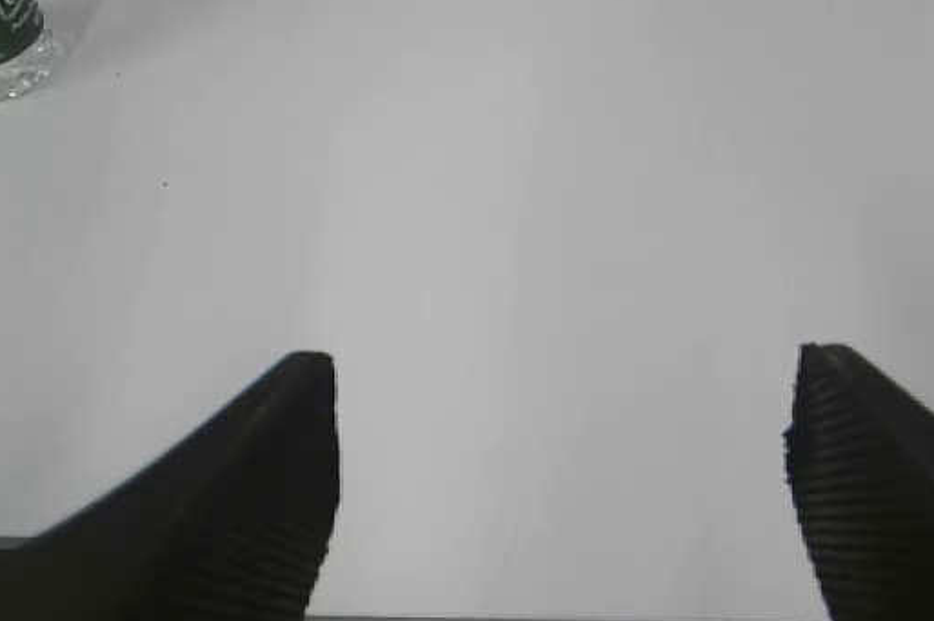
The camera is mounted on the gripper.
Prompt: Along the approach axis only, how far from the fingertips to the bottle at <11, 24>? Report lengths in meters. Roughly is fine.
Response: ~0.33 meters.

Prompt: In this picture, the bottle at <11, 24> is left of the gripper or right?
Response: Left.

